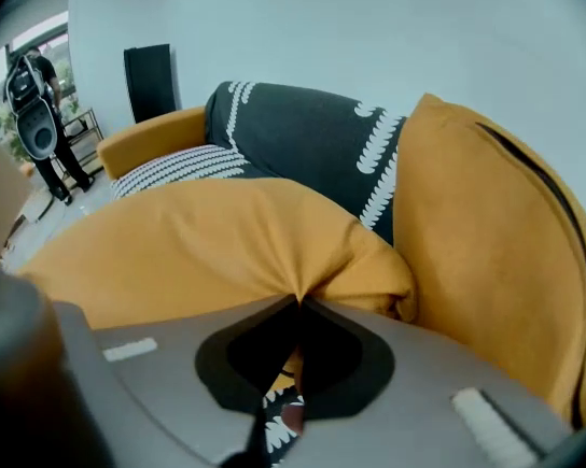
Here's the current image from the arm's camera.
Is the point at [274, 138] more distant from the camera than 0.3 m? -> Yes
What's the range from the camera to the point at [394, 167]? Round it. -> ~32 cm
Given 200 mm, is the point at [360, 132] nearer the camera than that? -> No
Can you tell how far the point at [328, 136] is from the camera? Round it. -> ~39 cm
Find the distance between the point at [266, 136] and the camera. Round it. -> ~53 cm
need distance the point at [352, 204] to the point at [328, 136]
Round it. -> ~21 cm
